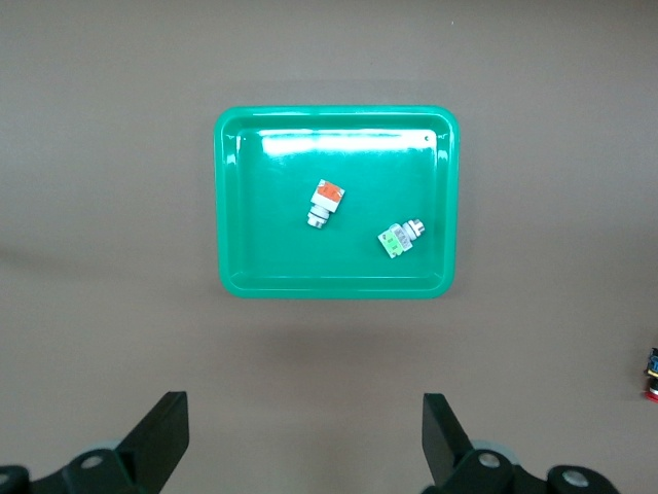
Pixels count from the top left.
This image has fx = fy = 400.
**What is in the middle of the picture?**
It is a shiny green rectangular tray with raised edges.

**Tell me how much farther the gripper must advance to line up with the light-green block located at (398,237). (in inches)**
15.4

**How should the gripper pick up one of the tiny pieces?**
Gently, by its opposite sides.

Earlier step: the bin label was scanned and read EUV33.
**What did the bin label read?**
EUV33

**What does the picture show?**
Seen from above, a green tray holding two small white pieces, one marked orange and one light green, sits on a plain grey-beige surface, with two black gripper fingers at the bottom and a small colourful object at the right edge.

